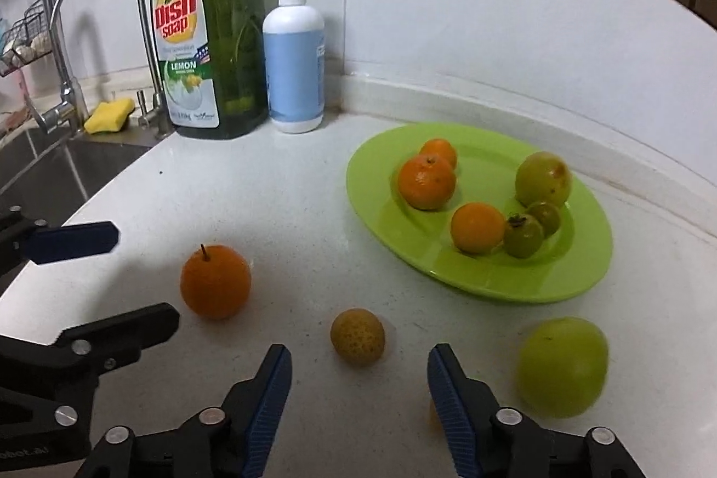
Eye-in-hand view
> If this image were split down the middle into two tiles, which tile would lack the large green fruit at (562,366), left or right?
left
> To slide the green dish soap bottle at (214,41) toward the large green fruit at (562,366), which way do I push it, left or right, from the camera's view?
right
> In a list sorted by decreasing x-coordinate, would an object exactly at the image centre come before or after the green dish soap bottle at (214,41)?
before
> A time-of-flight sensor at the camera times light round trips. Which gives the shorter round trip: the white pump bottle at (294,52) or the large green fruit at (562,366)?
the large green fruit
